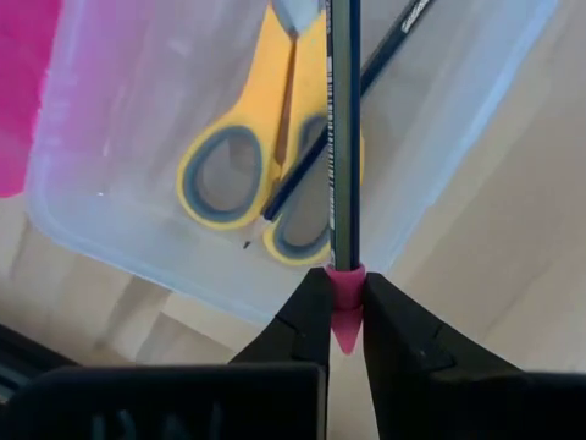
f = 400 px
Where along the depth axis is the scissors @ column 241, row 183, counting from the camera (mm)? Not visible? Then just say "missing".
Approx. 172 mm
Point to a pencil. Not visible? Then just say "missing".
column 343, row 146
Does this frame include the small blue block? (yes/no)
No
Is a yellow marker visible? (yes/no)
No
